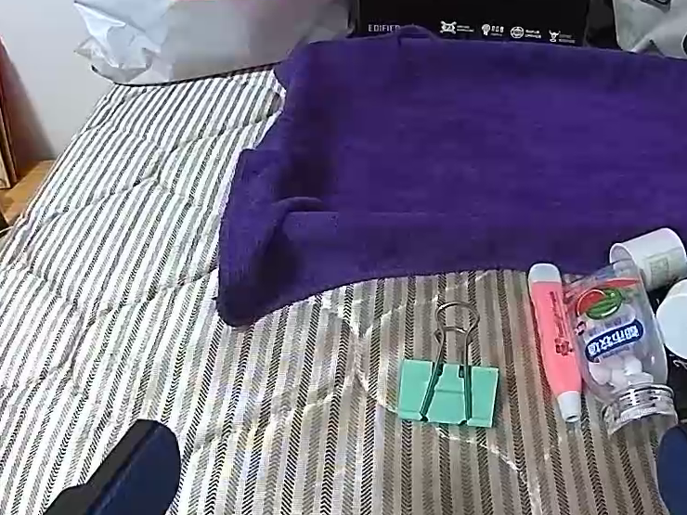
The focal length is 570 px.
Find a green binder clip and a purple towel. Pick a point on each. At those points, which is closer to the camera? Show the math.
Green binder clip: at (456, 395), depth ~ 24.1 cm
Purple towel: at (409, 152), depth ~ 37.0 cm
Comparison: 24.1 < 37.0
Closer to the camera: green binder clip
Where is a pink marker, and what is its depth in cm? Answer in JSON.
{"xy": [559, 357], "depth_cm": 25.5}
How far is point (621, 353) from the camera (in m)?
0.232
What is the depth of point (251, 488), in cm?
21.6
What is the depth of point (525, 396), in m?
0.252
